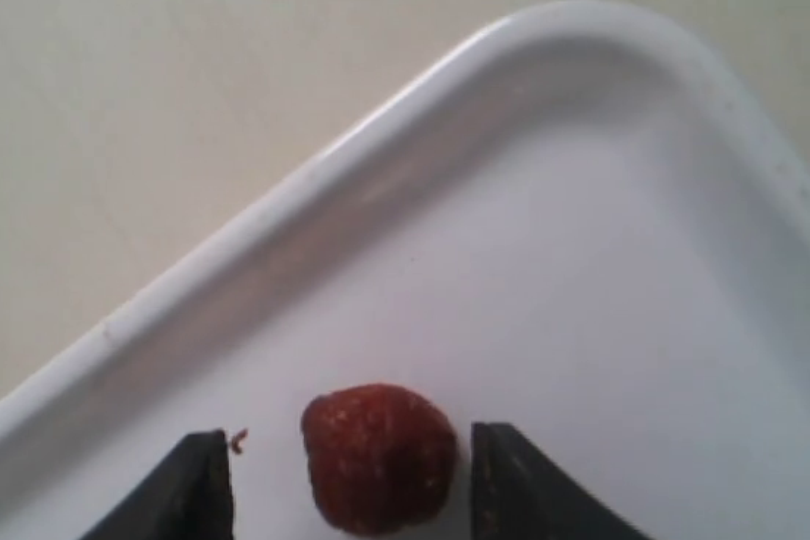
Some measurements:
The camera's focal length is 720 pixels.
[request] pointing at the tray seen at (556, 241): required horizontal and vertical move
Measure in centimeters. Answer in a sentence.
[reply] To center the tray seen at (556, 241) on the tool axis, the gripper moves 3.8 centimeters right and 3.4 centimeters up.
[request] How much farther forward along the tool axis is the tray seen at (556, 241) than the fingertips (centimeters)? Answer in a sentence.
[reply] The axial distance from the jaws to the tray seen at (556, 241) is 2.4 centimeters.
